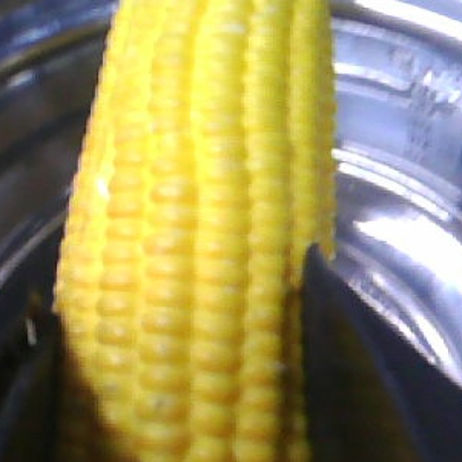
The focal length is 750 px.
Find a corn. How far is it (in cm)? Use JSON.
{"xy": [201, 200], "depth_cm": 10.2}
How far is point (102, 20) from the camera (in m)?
0.219
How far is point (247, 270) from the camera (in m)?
0.100
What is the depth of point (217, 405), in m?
0.092
